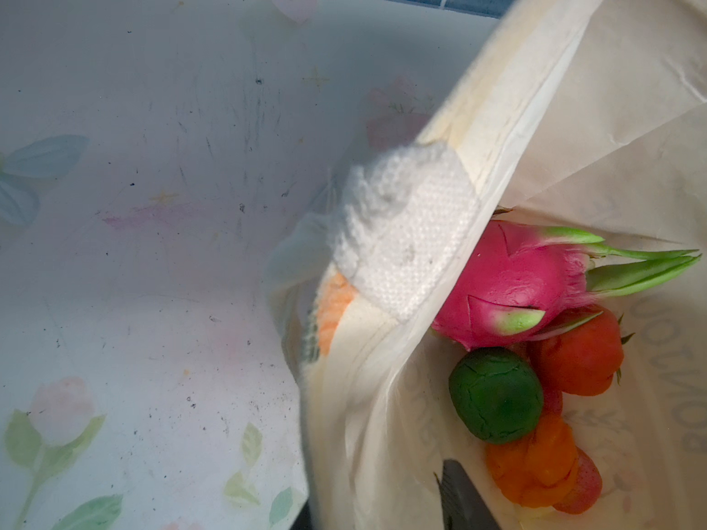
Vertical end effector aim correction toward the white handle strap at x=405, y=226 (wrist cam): Up.
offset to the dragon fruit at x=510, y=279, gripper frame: Right 7 cm, up 1 cm, forward 10 cm.
